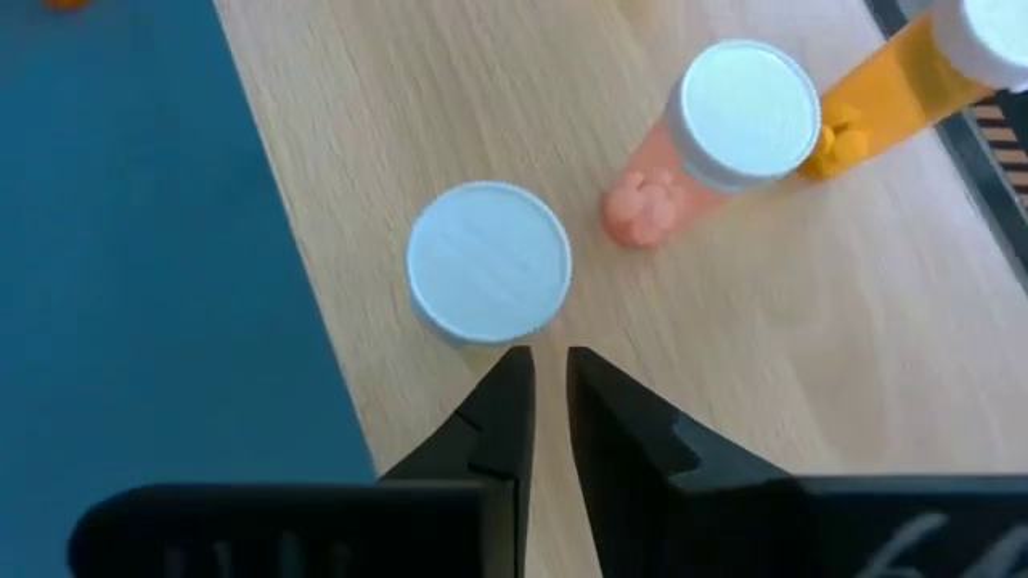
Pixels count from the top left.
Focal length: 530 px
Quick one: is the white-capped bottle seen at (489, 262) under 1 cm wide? no
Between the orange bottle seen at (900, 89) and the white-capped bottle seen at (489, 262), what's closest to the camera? white-capped bottle
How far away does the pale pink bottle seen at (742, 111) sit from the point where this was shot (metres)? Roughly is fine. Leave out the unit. 0.09
